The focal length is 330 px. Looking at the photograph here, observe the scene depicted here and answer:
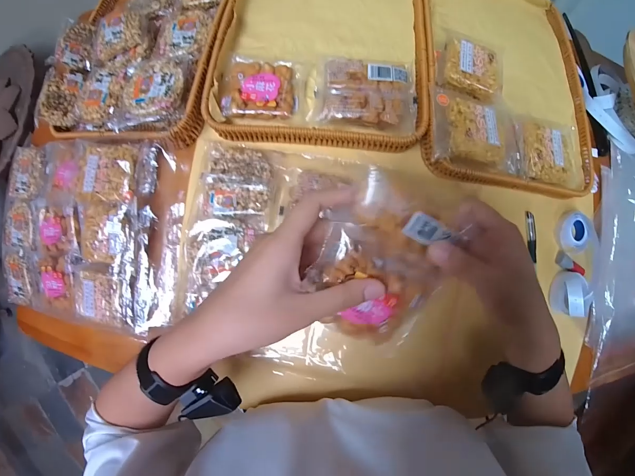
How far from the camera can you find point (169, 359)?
23.1 cm

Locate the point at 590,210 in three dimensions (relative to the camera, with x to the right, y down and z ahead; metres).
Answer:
(0.397, -0.032, 0.347)

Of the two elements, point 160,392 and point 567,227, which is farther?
point 567,227

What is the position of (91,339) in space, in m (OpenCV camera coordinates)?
(-0.328, 0.154, 0.372)

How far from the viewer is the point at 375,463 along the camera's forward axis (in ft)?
0.715

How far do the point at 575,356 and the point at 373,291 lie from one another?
38.3cm

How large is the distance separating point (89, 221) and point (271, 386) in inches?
11.26

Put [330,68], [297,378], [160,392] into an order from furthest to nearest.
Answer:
1. [297,378]
2. [330,68]
3. [160,392]

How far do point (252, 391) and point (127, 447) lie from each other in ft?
0.532

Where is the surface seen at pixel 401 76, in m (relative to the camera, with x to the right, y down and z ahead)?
(0.088, -0.169, 0.303)

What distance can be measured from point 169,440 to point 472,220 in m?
0.367

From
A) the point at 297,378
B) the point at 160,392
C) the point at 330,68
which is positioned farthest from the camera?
the point at 297,378

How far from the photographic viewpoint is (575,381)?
343 millimetres

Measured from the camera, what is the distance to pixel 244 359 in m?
0.347

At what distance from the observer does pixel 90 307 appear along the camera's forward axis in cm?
30.2

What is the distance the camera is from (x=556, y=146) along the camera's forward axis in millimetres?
293

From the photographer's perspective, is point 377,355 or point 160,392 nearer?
point 160,392

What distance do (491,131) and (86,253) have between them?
18.75 inches

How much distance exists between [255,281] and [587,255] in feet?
1.410

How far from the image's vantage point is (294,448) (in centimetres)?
23.7

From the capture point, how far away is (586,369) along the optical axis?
0.339m

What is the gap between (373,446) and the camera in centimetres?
23.6

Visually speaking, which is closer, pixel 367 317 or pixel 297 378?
pixel 367 317
